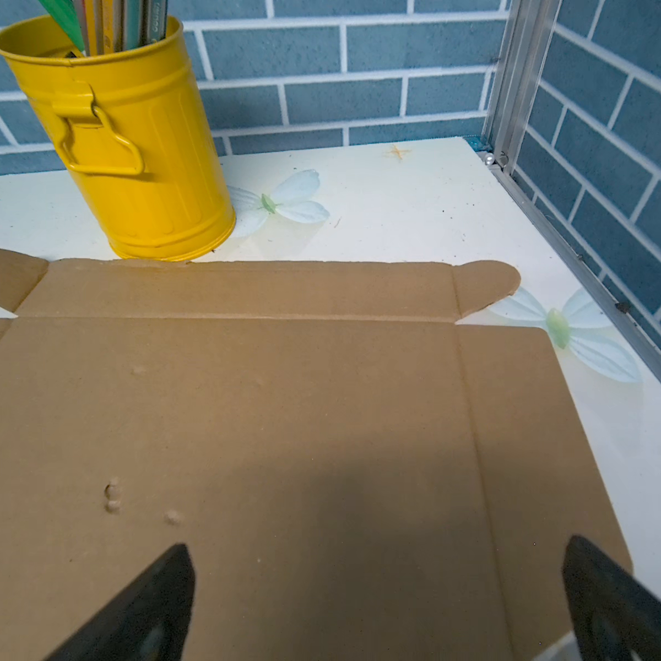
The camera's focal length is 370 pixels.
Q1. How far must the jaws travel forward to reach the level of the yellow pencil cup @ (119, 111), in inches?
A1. roughly 6.5 in

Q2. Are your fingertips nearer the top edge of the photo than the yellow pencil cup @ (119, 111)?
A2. no

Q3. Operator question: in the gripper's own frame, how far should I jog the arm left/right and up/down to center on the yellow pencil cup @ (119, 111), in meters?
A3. 0.130 m to the left / 0.103 m up

